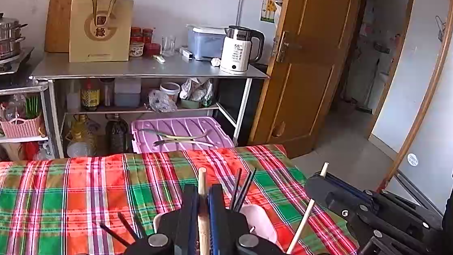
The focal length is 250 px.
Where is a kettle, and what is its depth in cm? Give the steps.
Position in the image: (238, 42)
Edges: (238, 74), (245, 27)
Span in pixels = sqrt((245 - 238)**2 + (74 - 27)**2) = 48 px
True span ~ 24.6 cm
Depth = focal length * true span / span in pixels = 250 * 24.6 / 48 = 128.1 cm
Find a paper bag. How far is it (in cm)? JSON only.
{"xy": [100, 31], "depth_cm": 107.7}
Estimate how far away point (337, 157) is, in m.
2.131
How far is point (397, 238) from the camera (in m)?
0.111
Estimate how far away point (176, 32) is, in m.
1.491
